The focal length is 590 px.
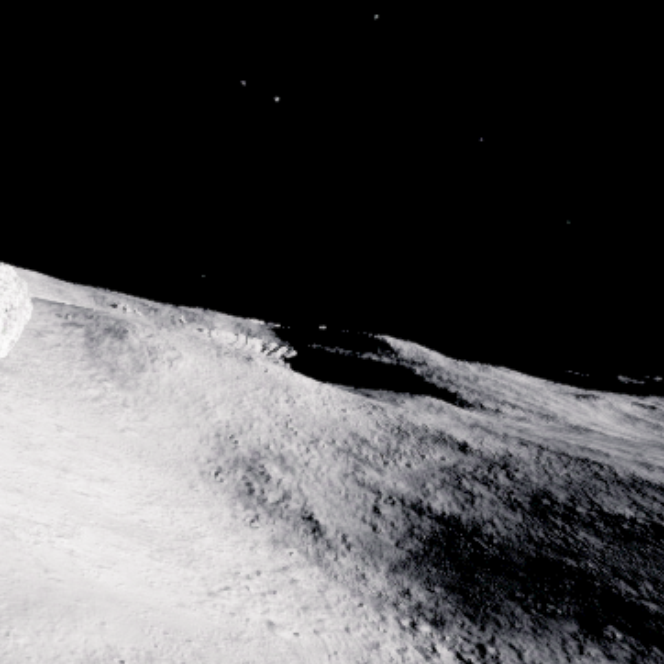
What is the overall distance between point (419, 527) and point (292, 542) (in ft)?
45.8

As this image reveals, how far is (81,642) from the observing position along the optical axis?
52.7 ft

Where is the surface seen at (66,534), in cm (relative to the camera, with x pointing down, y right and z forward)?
(859, -1087, 2442)

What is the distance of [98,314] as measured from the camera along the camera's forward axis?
8266cm

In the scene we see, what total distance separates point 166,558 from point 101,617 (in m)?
10.8

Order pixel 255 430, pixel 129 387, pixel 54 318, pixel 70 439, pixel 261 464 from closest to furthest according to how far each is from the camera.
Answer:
pixel 70 439, pixel 261 464, pixel 129 387, pixel 255 430, pixel 54 318

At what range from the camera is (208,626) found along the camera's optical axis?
22758mm

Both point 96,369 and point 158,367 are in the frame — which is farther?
point 158,367

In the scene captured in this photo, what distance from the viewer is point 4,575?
706 inches

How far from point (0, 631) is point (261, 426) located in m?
54.1

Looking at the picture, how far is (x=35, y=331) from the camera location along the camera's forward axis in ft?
214

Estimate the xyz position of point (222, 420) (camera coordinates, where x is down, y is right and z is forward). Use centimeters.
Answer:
(1041, -1180, 6548)

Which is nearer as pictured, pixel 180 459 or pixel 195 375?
pixel 180 459

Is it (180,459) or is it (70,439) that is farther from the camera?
(180,459)

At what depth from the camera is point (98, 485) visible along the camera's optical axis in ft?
119

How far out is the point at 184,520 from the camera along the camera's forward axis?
1569 inches

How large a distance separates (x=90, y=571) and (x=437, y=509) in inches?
1678

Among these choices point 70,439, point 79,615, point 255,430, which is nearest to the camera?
point 79,615

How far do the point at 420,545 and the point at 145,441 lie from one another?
2623 centimetres

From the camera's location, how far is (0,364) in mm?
51667

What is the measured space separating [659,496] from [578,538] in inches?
998

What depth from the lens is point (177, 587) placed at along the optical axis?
2552 cm

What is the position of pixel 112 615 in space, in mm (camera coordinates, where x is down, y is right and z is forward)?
(9575, -7276, 19097)
